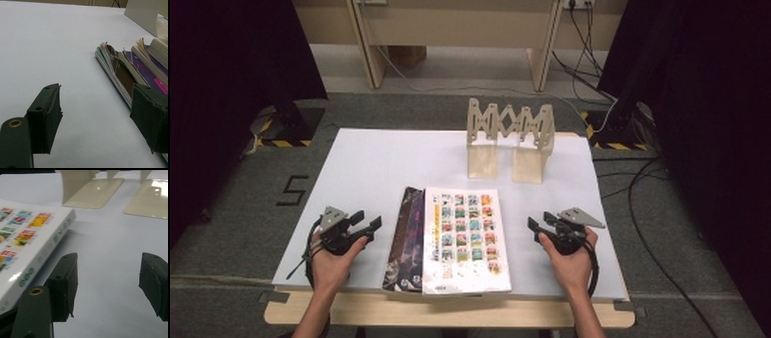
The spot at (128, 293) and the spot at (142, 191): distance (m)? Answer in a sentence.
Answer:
I'd say 0.218 m.
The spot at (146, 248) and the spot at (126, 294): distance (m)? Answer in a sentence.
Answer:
I'd say 0.068 m.
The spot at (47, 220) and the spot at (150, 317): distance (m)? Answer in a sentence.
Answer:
I'd say 0.160 m.
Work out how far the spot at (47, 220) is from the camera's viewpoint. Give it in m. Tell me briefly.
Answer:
Approximately 0.200 m.
